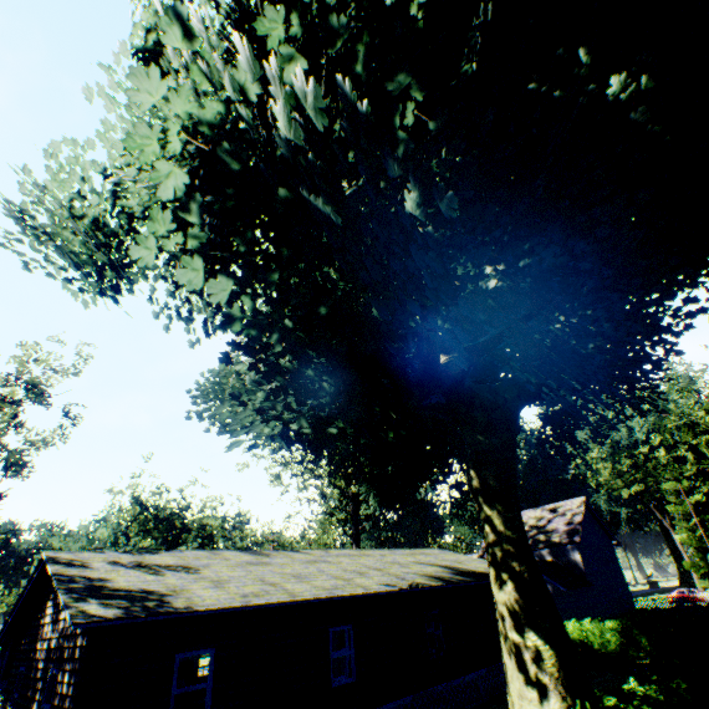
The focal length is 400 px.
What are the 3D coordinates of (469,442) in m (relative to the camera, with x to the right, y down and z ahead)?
(3.93, 3.00, 13.29)

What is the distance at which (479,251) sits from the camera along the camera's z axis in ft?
25.3

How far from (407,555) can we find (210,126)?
2182cm

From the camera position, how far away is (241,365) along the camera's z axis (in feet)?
31.4

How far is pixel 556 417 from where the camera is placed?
21679 mm

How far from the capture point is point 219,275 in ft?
23.0

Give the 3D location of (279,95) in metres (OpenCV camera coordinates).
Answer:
(-0.75, -2.61, 4.16)

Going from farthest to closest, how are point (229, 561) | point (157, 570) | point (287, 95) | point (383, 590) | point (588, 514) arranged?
1. point (588, 514)
2. point (229, 561)
3. point (383, 590)
4. point (157, 570)
5. point (287, 95)

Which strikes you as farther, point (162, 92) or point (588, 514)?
point (588, 514)

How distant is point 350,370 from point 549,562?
3739 cm

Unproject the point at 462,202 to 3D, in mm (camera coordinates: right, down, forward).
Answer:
(1913, -2684, 7079)

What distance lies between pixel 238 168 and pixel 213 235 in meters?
1.61

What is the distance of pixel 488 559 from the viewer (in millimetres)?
11675

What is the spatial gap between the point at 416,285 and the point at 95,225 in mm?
9218

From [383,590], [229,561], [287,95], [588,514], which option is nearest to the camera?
[287,95]

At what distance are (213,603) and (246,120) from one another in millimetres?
11016

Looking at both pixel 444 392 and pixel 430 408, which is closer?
pixel 444 392

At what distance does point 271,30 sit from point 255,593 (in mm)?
13124

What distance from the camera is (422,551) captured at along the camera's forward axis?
23.6 metres

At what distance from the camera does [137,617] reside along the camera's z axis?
9.01 metres

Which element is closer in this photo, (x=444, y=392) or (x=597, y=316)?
(x=597, y=316)

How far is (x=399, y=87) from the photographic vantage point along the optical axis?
5.84 meters

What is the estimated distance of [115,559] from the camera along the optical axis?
1356 centimetres
